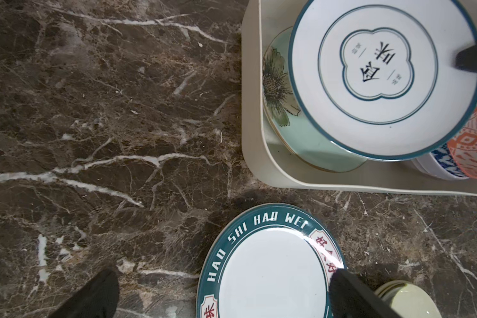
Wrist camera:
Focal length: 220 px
> How far off is the red-patterned bowl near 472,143 from the hand's fingertips, in centimeters?
41.0
> Should the jaws be shifted right to match up with the teal-rimmed plate near 275,255?
Yes.
> if the hand moves 8.6 centimeters straight ahead, does it still fall short of the teal-rimmed plate near 275,255
Yes.
